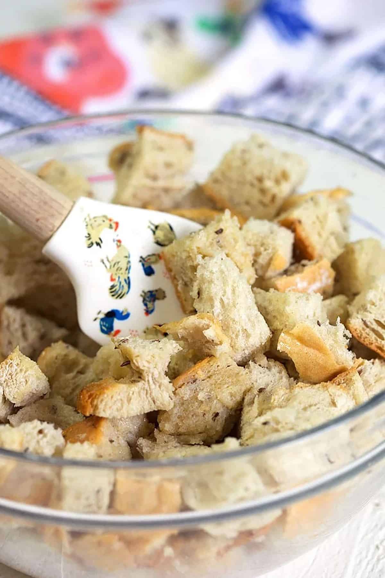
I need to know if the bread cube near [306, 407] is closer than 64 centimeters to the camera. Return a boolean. True
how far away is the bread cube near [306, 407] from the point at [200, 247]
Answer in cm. 6.6 centimeters
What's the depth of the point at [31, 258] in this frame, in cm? 38.6 centimeters
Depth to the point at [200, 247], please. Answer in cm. 34.9 centimeters
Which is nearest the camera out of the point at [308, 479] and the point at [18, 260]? The point at [308, 479]
